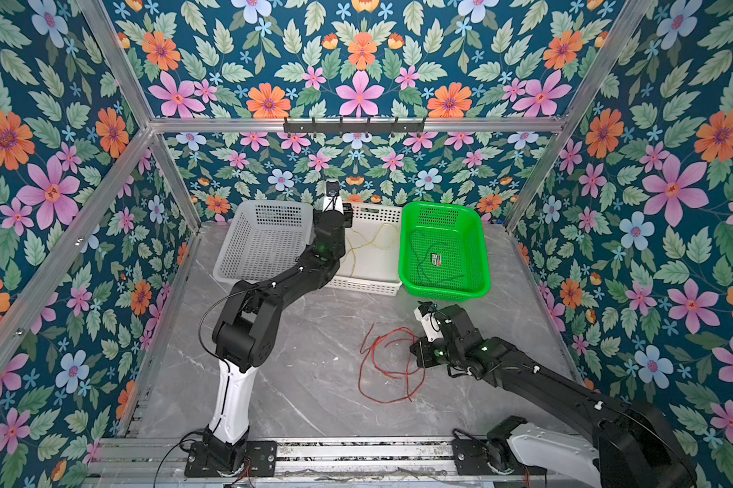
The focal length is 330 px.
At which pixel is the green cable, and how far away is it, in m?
(420, 265), 1.094 m
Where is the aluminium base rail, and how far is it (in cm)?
(110, 460), 76.7 cm
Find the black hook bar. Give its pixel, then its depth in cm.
(314, 127), 93.4 cm
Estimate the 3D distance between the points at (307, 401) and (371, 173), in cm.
72.3
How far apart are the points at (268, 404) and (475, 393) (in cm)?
53.2
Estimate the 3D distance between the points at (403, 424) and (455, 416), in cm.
13.1
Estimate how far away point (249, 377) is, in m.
0.57
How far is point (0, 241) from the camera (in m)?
0.56
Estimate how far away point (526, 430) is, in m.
0.63
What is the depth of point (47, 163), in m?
0.64
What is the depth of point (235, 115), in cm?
93.2
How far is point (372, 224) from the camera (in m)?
1.20
